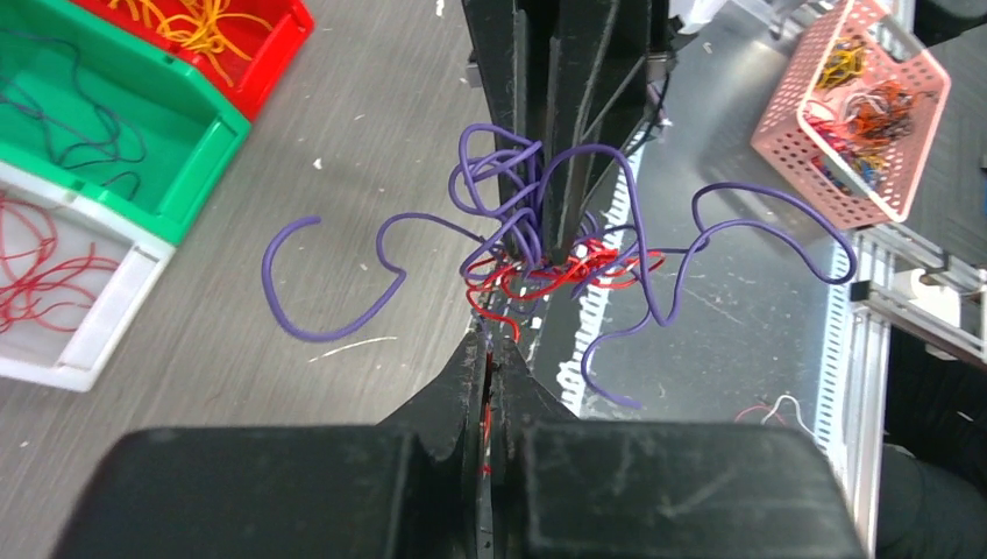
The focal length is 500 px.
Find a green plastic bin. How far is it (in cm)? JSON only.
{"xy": [179, 133], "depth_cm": 42.9}
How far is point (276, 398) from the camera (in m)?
0.425
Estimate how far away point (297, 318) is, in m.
0.442
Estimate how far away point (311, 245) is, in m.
0.457
